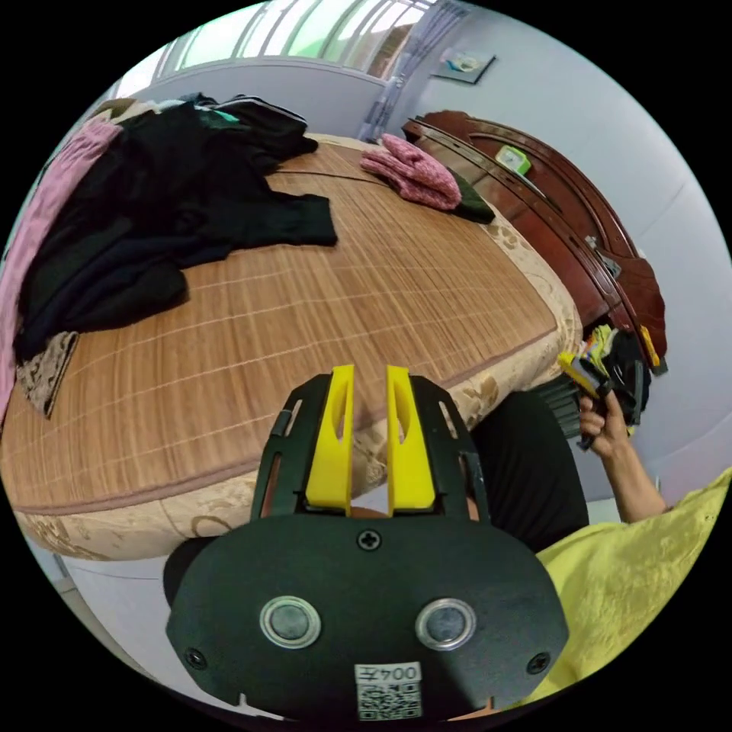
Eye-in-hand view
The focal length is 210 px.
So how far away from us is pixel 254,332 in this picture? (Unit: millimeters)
286 mm
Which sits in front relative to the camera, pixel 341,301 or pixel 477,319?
Pixel 341,301
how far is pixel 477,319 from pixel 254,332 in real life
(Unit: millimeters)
492 mm
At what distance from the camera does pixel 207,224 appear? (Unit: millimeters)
278 mm
